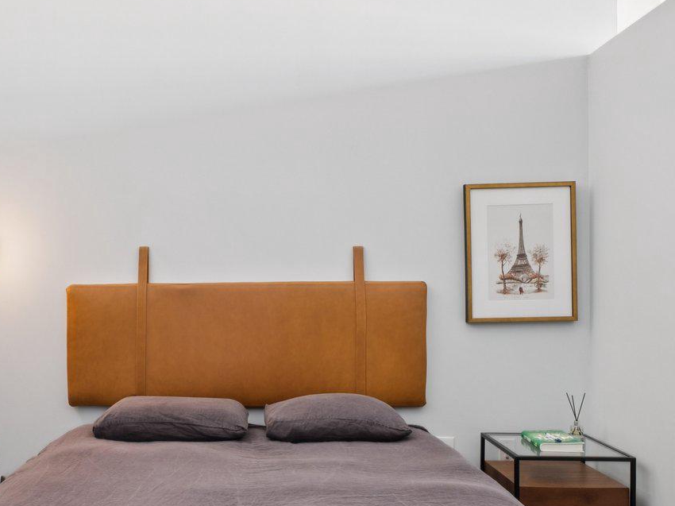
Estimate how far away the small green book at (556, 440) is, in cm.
284.6
